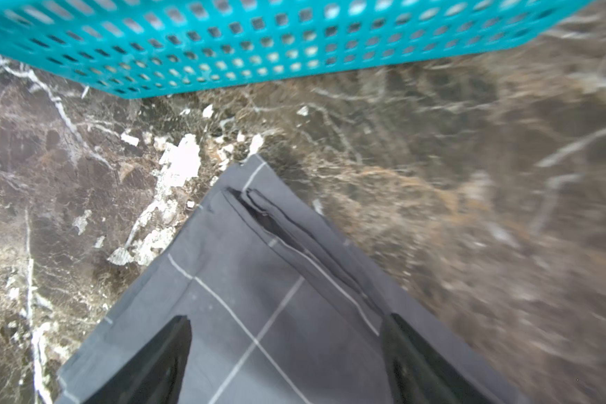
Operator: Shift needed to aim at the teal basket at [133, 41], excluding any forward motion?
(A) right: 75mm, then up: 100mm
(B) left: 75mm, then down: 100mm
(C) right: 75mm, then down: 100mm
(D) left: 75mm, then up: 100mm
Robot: D
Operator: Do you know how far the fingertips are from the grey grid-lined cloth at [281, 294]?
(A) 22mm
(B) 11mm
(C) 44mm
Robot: C
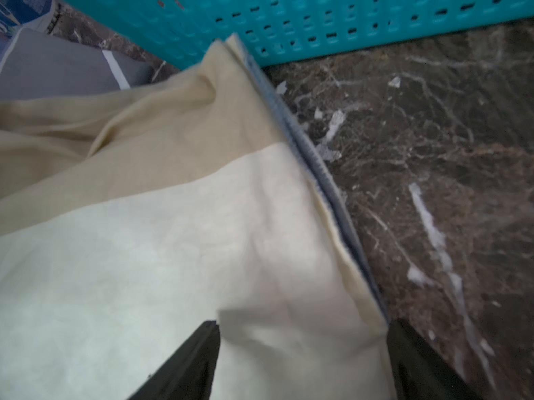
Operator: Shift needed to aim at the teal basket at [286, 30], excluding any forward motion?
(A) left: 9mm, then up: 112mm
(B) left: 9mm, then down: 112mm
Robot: A
